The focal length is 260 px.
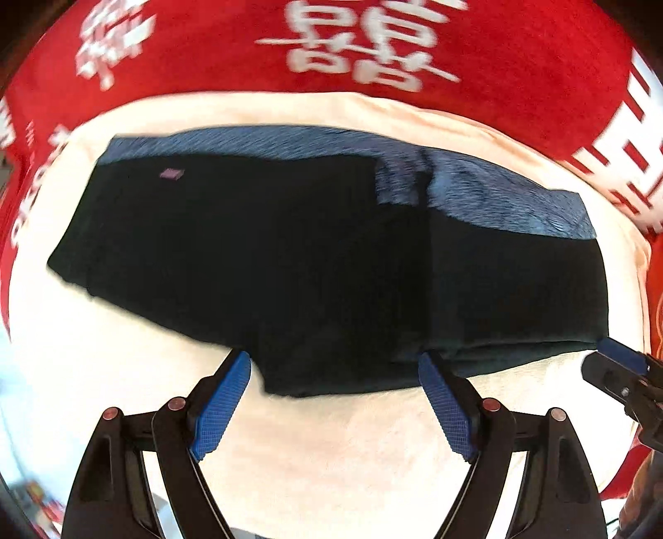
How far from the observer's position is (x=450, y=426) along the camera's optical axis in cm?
7.4

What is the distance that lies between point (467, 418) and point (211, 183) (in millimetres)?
245

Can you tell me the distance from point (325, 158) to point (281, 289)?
12.0 cm

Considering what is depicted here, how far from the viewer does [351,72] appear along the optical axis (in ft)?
0.615

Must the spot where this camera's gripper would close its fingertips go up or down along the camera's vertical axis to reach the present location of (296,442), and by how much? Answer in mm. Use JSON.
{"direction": "down", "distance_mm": 92}

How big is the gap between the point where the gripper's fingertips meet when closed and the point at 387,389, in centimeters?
7.3

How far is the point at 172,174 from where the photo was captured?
208 mm

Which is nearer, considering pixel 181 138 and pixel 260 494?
pixel 260 494

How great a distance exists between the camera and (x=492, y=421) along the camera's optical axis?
0.060 metres

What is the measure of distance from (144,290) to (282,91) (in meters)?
0.253

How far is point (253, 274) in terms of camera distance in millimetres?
181

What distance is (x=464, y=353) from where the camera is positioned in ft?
0.566

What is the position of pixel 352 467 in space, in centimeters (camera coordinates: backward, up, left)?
(-16.2, -14.8, -1.5)

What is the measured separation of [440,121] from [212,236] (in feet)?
0.825

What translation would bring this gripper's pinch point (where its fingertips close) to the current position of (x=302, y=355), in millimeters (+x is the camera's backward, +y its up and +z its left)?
(-46, -19, 21)

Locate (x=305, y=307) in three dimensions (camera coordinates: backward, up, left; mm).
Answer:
(-182, -20, 20)

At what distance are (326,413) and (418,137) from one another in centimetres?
26.6

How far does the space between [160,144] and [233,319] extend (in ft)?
0.765

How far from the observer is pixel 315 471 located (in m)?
0.163

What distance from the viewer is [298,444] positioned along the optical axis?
0.556 ft

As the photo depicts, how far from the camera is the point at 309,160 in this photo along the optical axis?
207 mm

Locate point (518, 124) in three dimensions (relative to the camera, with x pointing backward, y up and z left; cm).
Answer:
(-17.6, 16.3, -19.4)

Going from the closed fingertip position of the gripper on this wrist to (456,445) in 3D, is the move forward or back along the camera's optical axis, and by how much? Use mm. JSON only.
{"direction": "back", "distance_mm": 65}
